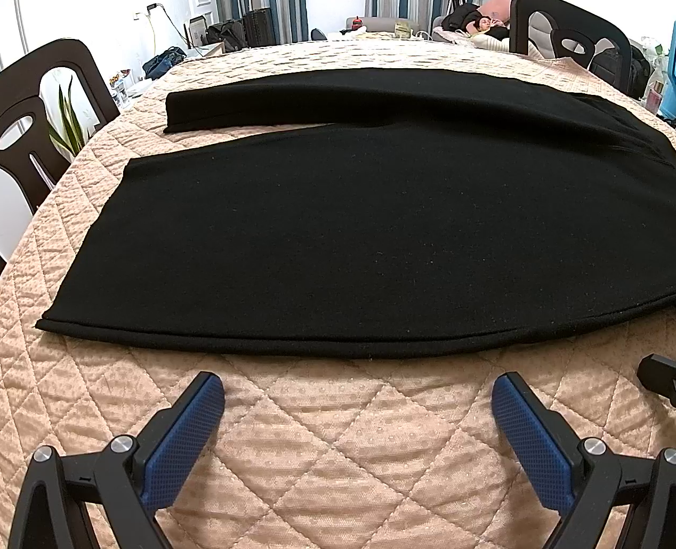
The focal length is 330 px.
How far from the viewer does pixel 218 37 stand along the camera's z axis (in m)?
2.551

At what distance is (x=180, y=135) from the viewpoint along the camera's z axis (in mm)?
254

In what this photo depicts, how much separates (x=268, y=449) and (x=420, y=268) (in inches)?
3.77

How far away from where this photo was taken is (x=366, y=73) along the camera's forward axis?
0.976 ft

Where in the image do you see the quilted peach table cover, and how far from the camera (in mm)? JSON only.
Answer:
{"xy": [361, 473], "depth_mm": 93}

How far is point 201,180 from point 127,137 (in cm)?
17.9

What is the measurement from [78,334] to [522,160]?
0.955 feet

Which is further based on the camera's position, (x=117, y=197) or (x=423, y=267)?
(x=117, y=197)

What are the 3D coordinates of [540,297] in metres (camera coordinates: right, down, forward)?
(0.090, 0.010, 0.126)

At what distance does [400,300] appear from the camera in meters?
0.131

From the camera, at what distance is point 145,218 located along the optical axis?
0.580 feet

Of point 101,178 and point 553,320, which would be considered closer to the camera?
point 553,320

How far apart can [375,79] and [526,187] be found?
0.194 meters

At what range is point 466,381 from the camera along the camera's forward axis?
0.364 ft

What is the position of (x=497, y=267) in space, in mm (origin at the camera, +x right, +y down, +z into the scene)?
(73, -3, 138)

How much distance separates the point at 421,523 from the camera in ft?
0.262

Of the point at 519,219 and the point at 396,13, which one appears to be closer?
the point at 519,219

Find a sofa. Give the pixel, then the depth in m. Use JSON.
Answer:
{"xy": [451, 35], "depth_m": 2.317}

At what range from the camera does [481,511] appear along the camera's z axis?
0.080 meters
